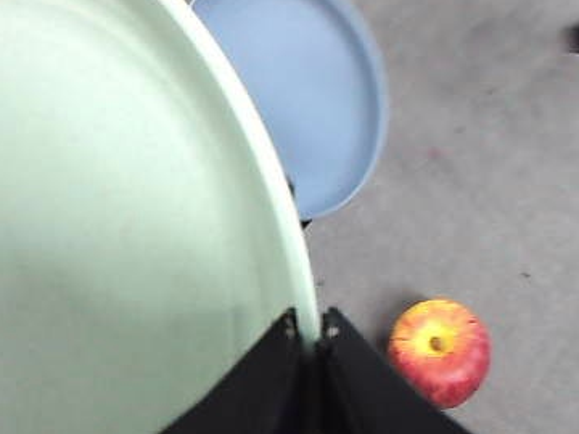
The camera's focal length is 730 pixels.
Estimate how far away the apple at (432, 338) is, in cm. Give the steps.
Real size: about 7.0 cm
Endpoints: (405, 311), (479, 385)
Size in the image = sqrt((479 - 405)^2 + (385 - 311)^2) = 105 px
Distance from the camera = focal length * real size / size in the image = 730 * 7.0 / 105 = 48.7 cm
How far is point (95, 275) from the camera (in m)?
0.168
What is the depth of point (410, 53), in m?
0.715
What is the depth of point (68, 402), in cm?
17.7
